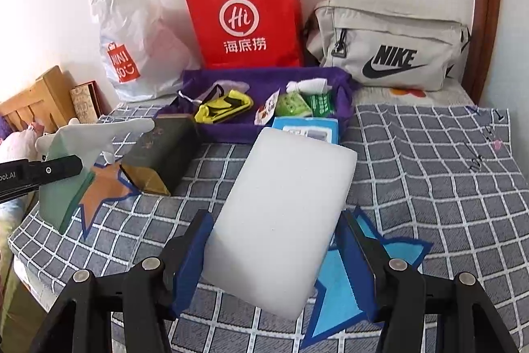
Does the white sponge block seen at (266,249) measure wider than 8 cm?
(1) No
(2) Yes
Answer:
(1)
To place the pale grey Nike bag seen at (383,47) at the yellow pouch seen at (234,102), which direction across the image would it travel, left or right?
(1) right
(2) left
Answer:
(2)
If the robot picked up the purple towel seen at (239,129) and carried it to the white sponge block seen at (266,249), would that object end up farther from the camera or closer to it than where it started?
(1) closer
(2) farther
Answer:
(1)
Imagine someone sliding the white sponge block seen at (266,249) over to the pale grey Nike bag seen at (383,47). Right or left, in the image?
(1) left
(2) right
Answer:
(2)
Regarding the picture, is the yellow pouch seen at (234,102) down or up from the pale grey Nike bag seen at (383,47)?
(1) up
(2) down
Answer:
(2)
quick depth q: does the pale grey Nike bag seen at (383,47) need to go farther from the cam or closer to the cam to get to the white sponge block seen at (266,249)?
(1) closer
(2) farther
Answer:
(1)
